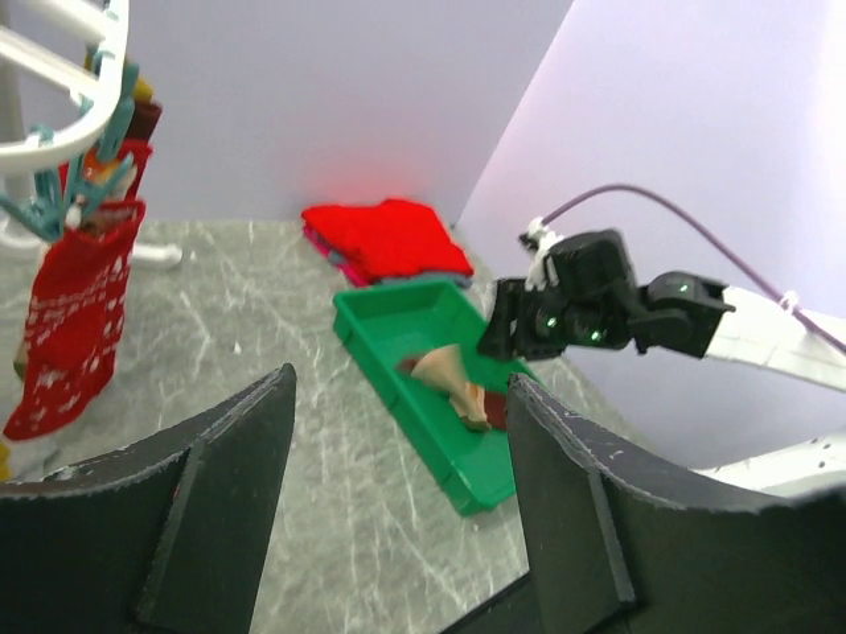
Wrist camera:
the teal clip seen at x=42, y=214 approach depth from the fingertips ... 0.17 metres.
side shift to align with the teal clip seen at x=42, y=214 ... 0.23 metres left.
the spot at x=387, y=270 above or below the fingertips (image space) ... Above.
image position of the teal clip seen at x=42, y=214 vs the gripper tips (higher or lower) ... Higher.
